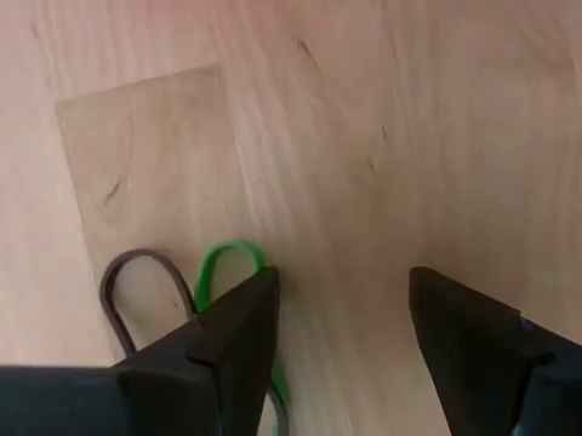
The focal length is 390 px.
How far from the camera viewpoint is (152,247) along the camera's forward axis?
10.8cm

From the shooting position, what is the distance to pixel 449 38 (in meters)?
0.10

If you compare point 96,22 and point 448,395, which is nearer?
point 448,395

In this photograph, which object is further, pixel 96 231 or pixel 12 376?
pixel 96 231

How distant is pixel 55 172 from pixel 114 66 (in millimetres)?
33

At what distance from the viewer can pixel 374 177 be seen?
0.10 m

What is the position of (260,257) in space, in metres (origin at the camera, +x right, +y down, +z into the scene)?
(-0.008, 0.010, 0.105)

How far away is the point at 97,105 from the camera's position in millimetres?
107

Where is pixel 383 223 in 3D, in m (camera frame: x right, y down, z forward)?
(0.024, 0.001, 0.102)

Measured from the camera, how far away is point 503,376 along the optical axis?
62 mm

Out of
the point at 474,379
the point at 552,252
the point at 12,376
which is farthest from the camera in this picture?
the point at 552,252

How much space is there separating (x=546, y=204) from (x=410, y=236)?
0.118ft

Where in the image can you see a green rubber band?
[229, 257]

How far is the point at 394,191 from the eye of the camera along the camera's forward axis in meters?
0.10

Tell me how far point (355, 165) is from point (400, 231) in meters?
0.02

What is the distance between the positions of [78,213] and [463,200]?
0.338ft

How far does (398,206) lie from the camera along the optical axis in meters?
0.10

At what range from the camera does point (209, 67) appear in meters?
0.10
